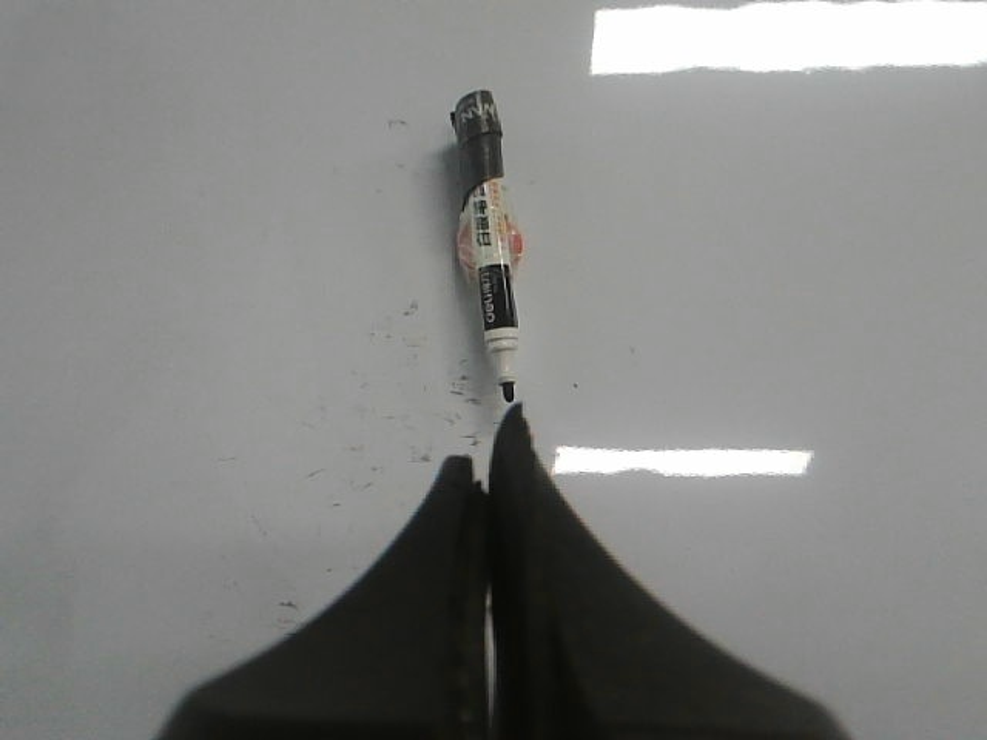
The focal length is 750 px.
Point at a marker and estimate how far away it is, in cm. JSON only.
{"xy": [489, 256], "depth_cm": 32.4}
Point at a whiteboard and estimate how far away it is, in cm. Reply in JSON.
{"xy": [185, 233], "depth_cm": 35.3}
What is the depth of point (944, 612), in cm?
31.8
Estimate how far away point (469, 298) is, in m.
0.35
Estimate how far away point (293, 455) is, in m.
0.33
